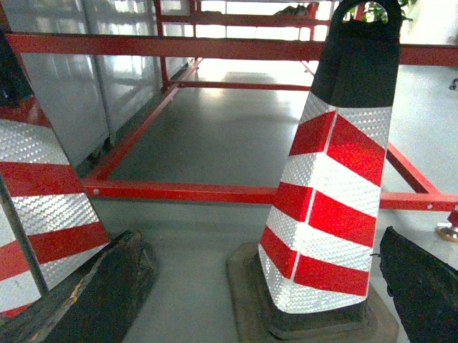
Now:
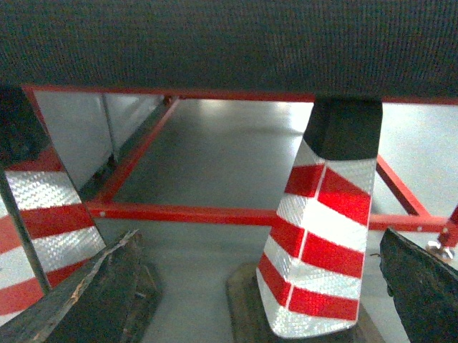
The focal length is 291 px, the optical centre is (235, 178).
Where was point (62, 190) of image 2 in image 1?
[47, 147]
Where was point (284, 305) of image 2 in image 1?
[289, 277]
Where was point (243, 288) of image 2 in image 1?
[244, 266]
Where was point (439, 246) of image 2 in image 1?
[449, 227]
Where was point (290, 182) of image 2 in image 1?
[296, 143]
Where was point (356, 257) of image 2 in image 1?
[367, 222]
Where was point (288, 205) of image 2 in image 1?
[293, 167]
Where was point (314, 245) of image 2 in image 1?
[323, 206]
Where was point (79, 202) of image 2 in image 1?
[67, 164]
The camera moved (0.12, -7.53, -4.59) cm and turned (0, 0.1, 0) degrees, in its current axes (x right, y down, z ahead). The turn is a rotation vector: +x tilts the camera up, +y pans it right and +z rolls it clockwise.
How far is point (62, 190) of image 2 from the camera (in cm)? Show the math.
Same point in image 1: (47, 147)
Lens distortion: small
With the camera's turn undone = (47, 147) rotated by (0, -0.1, 0) degrees = (46, 147)
Parallax in y = 147 − 190 = -43 px
Pixels from centre = 147 − 178 = -31 px
Depth = (focal length × move down − pixels from centre × move ahead) ÷ parallax = (291 × (-7.53) − (-31) × (-4.59)) ÷ (-43) = (-2191.23 − 142.29) ÷ (-43) = -2333.52 ÷ (-43) = 54.3 cm
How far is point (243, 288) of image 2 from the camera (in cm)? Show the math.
Same point in image 1: (244, 266)
Lens distortion: small
With the camera's turn undone = (244, 266) rotated by (0, -0.1, 0) degrees = (243, 266)
Parallax in y = 266 − 288 = -22 px
Pixels from centre = 266 − 178 = 88 px
Depth = (focal length × move down − pixels from centre × move ahead) ÷ parallax = (291 × (-7.53) − 88 × (-4.59)) ÷ (-22) = (-2191.23 − (-403.92)) ÷ (-22) = -1787.31 ÷ (-22) = 81.2 cm
